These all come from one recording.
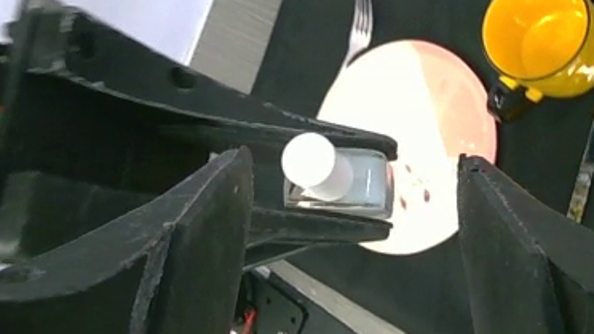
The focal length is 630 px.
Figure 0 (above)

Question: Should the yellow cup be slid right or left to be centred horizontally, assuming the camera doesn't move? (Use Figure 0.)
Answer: Left.

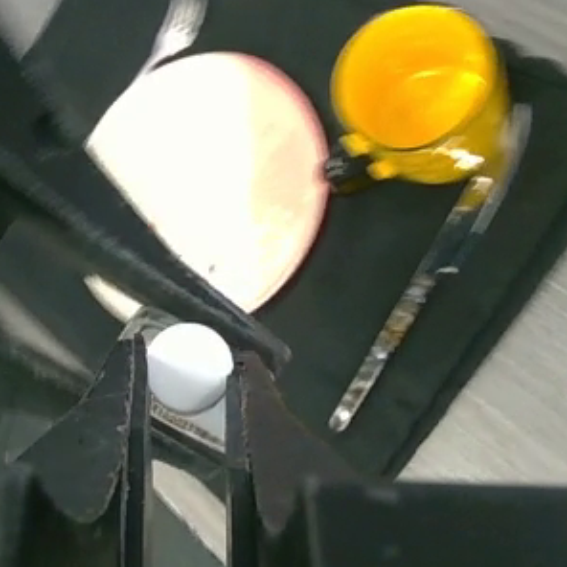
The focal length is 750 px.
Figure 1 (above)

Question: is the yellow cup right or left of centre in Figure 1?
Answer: Right.

